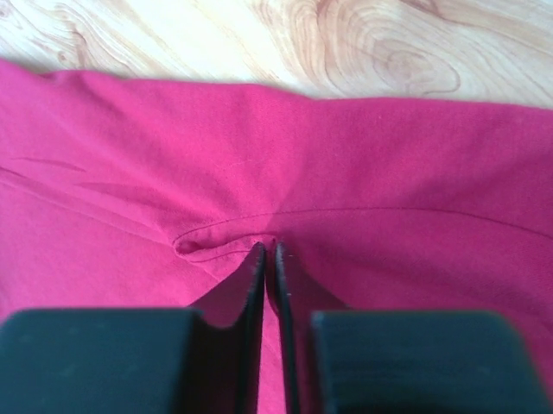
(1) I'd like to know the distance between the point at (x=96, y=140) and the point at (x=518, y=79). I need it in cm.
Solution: Approximately 19.9 cm
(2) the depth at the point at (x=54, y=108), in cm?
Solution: Approximately 20.1 cm
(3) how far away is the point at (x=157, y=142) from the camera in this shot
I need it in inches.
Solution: Approximately 6.9 in
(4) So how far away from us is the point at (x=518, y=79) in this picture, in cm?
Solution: Approximately 10.8 cm
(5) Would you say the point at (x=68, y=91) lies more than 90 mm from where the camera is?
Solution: Yes
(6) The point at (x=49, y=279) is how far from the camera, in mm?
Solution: Approximately 261 mm
